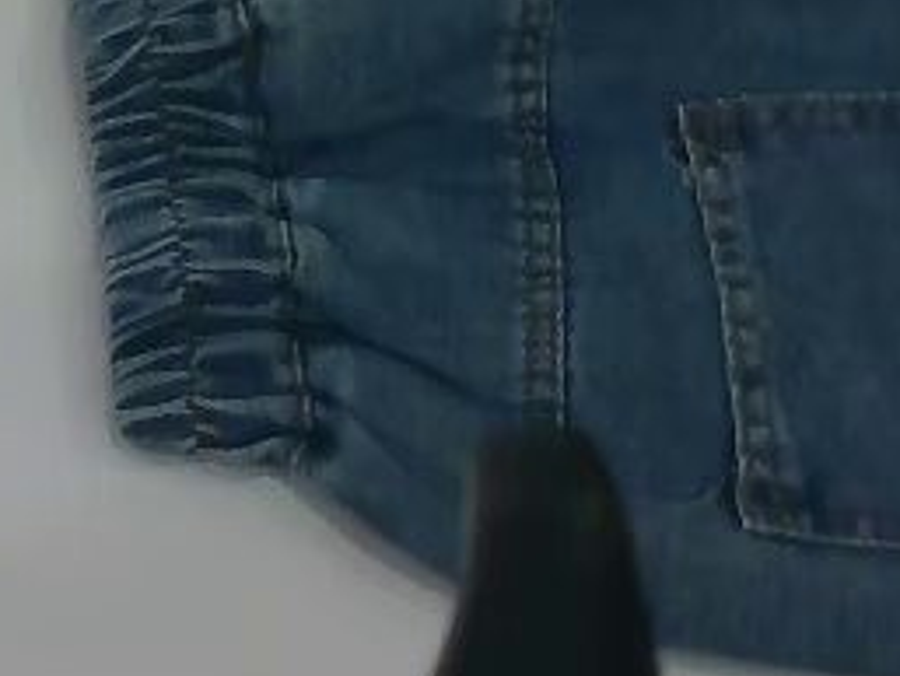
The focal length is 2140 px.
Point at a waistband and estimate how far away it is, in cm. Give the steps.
Position in the image: (173, 85)
Opposite edges: (82, 66), (256, 44)
Apparent size = sqrt((256 - 82)^2 + (66 - 44)^2) = 175 px
Physical size: about 4.3 cm
Depth = focal length * physical size / apparent size = 2140 * 4.3 / 175 = 52.6 cm
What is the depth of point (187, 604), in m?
0.459
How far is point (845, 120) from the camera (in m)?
0.519
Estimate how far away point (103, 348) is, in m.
0.495
